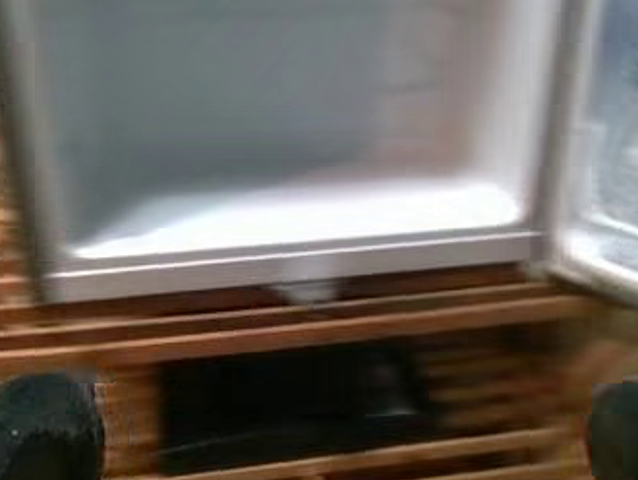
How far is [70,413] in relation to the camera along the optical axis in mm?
83

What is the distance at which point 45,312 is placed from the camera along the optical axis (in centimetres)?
53.0

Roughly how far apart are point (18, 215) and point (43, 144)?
48 millimetres

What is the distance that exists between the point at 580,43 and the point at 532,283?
194 millimetres

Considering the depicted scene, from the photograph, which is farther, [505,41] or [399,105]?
[399,105]

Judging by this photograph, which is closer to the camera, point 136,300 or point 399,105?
point 136,300

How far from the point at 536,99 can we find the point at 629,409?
0.43 m

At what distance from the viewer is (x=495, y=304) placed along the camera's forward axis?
0.56 m

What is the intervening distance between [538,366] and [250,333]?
1.165 feet

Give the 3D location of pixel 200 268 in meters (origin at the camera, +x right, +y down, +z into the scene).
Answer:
(-0.083, 0.020, 0.545)

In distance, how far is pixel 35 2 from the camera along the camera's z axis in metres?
0.48

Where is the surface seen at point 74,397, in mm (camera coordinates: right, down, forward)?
(-28, 18, 87)

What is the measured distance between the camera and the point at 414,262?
0.59 meters

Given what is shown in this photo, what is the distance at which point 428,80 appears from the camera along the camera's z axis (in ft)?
2.41

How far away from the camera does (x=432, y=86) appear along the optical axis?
73.6cm

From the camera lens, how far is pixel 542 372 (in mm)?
759

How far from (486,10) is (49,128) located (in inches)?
14.26

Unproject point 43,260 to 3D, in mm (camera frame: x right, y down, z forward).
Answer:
(-180, 14, 508)

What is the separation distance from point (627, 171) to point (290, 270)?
0.23 meters

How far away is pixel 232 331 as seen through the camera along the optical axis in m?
0.52
